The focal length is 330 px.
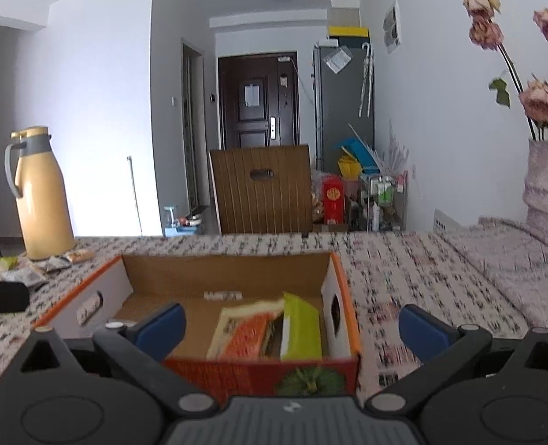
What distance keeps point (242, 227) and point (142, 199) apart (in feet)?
6.26

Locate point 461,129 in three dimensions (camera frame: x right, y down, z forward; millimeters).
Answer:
(768, -391, 1155)

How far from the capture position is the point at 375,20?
2.40 m

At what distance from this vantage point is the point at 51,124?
2.66 meters

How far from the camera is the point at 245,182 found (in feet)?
4.07

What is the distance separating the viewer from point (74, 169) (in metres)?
2.77

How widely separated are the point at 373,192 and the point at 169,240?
1551mm

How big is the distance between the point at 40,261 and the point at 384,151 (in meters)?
2.48

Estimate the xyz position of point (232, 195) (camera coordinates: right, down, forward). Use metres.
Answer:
(-0.157, -0.100, 1.233)

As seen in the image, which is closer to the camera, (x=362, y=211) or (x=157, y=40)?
(x=362, y=211)

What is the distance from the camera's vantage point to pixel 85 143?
2.70 m

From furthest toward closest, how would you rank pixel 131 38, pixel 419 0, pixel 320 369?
pixel 131 38, pixel 419 0, pixel 320 369

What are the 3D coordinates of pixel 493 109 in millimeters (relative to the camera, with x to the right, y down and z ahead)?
(738, -390, 886)

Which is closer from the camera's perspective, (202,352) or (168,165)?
(202,352)

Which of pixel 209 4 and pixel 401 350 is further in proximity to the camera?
pixel 209 4

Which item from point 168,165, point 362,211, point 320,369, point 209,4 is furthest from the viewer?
point 209,4

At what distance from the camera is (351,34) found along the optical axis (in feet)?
9.11

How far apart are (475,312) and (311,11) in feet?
15.09

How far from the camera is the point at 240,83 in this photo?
453.3 cm

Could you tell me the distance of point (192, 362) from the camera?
235 mm

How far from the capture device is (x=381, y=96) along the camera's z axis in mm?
2524

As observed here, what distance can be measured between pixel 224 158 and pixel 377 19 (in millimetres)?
2151

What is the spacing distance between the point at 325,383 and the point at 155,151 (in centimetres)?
285.9
